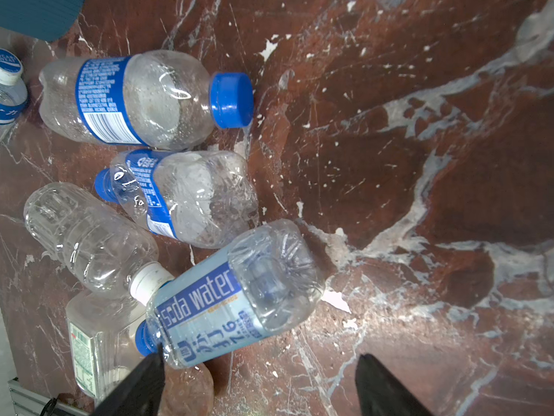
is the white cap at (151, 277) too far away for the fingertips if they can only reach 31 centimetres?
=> no
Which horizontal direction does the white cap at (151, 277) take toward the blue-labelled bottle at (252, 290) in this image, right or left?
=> right
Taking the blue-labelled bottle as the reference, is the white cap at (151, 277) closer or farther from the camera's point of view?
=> farther
